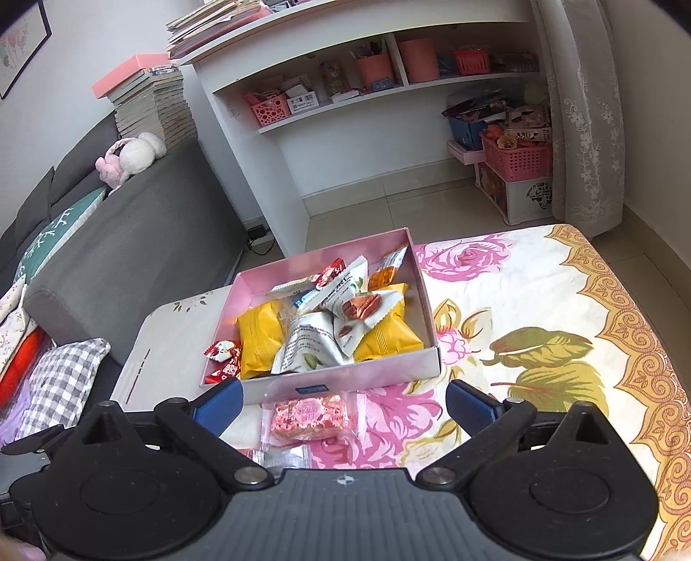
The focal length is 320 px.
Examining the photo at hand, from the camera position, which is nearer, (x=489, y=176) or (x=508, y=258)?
(x=508, y=258)

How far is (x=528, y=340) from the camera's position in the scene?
28.8cm

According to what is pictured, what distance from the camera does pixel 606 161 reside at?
0.556 meters

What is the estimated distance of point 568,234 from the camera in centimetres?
37.4

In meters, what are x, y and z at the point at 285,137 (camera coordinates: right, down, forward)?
(-0.231, -0.626, 1.072)

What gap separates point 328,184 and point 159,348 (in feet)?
3.207

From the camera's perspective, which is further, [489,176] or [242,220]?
[242,220]

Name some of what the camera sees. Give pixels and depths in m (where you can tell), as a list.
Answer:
- pink rice bar (309, 417): 0.279 m
- pink box (346, 380): 0.296 m
- grey sofa (130, 242): 0.628 m
- curtain (587, 108): 0.480 m
- checked cushion (61, 389)

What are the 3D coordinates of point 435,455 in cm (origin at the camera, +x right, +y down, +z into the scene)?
(7.5, 12.8, 24.3)

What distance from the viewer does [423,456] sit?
24.7 cm

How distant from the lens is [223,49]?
0.529 metres

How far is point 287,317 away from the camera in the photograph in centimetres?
37.4

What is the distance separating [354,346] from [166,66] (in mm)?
1104

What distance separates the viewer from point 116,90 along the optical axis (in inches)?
24.54

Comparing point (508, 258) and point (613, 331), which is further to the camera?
point (508, 258)

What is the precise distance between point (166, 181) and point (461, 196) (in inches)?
39.94

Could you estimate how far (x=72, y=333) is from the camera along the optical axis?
1.568ft

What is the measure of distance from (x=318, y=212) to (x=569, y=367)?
3.912 ft
